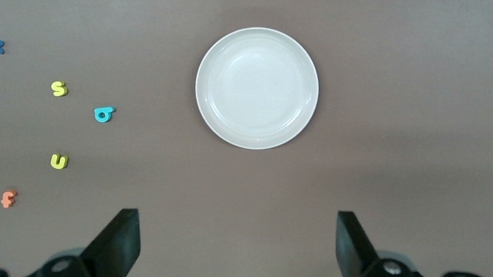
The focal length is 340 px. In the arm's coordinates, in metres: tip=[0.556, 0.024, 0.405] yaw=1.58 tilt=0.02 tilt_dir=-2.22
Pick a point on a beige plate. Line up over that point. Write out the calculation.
Beige plate: at (258, 89)
Going straight down, the gripper lands at: (258, 107)
Offset right in the image ≈ 0.000 m
Offset up in the image ≈ 0.031 m
Image right, in the arm's axes = (cos(yaw), sin(yaw)) = (cos(1.58), sin(1.58)) = (-0.009, 1.000)
Image up, in the arm's axes = (-sin(yaw), cos(yaw)) = (-1.000, -0.009)
Move = offset right × image right + offset up × image up = 0.000 × (-0.009, 1.000) + 0.031 × (-1.000, -0.009) = (-0.031, 0.000) m
Target = tip + move = (0.556, 0.024) + (-0.031, 0.000) = (0.525, 0.024) m
Distance to move = √((-0.031)² + 0.000²) = 0.031 m
Lined up before moving (within 0.02 m)? 0.031 ≥ 0.02, so no
